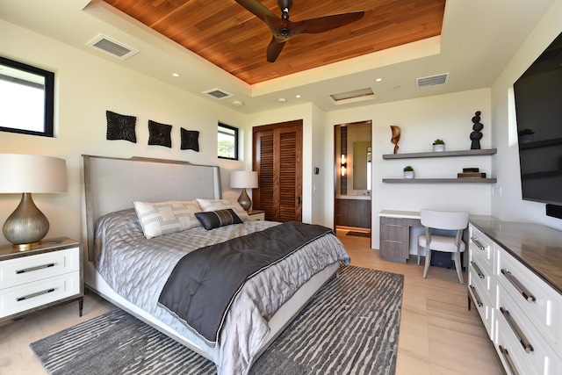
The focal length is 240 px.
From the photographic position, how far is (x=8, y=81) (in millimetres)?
2367

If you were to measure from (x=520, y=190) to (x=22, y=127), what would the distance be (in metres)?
5.06

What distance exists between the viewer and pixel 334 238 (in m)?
2.99

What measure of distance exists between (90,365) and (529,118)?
3626 millimetres

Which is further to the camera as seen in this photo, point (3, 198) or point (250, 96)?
point (250, 96)

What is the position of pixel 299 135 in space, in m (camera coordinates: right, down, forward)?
(0.33, -0.96, 4.52)

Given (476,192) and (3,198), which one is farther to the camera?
(476,192)

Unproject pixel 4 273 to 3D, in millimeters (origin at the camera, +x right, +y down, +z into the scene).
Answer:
(-2121, 661, 1873)

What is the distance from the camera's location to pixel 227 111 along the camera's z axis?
15.2 ft

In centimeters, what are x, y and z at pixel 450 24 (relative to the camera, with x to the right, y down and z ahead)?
(151, -145, 217)

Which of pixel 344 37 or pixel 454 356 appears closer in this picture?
pixel 454 356

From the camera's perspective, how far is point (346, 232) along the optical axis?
613 cm

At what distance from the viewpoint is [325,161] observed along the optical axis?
5023 millimetres

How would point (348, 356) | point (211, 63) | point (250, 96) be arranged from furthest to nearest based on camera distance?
point (250, 96), point (211, 63), point (348, 356)

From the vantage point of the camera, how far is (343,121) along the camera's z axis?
15.7 ft

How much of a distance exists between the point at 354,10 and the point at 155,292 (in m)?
3.10

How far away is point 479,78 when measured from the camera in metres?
3.27

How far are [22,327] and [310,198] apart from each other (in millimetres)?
3733

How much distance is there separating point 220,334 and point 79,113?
2.84 meters

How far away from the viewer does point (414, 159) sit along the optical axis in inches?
163

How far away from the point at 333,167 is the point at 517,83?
3.06 meters

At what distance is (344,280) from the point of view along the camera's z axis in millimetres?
3072

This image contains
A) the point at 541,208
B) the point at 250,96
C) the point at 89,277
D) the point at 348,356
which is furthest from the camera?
the point at 250,96
